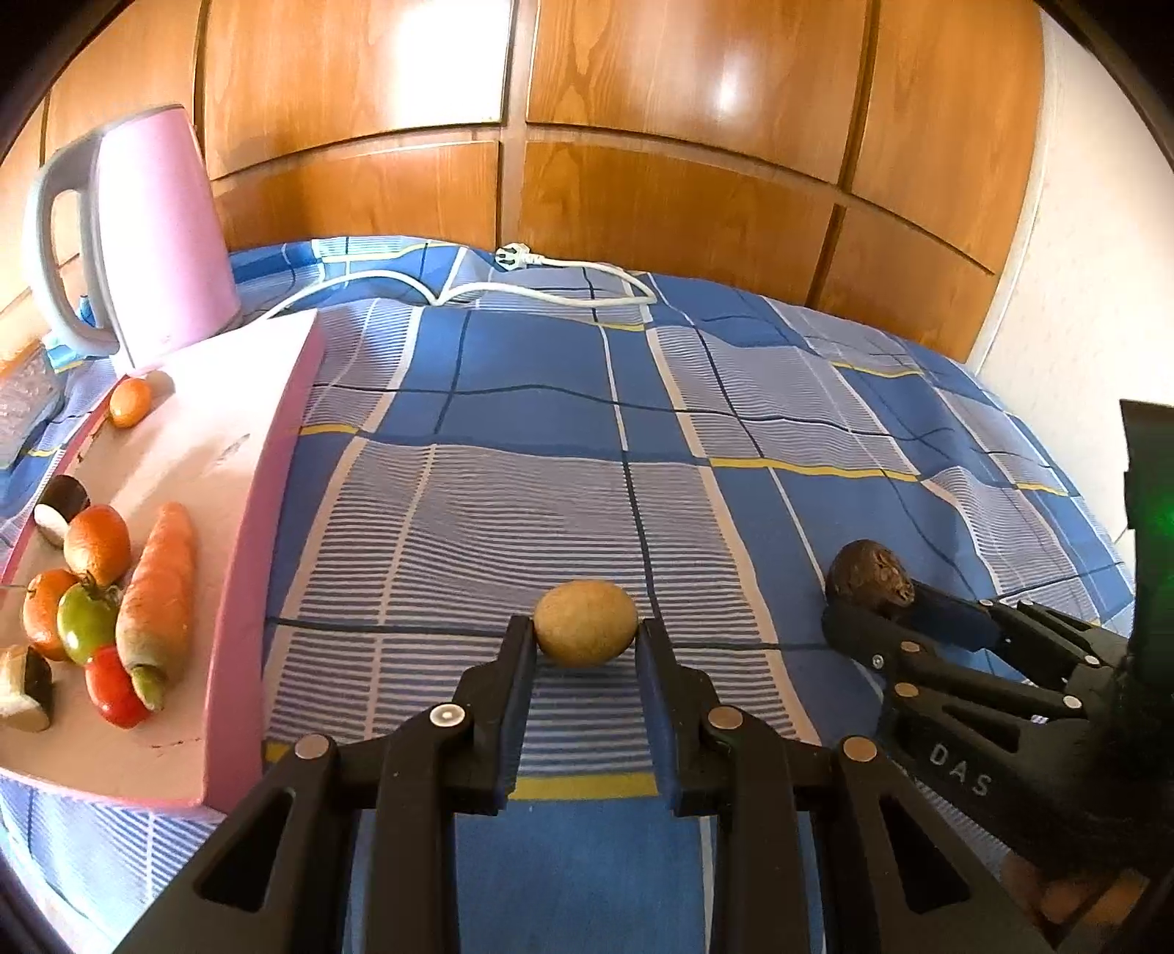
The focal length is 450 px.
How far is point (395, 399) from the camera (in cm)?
22.9
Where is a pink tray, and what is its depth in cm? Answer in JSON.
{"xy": [213, 448], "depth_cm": 18.2}
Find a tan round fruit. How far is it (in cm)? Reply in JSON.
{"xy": [585, 621], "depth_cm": 10.7}
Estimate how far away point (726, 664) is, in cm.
13.8
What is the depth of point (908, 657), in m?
0.102
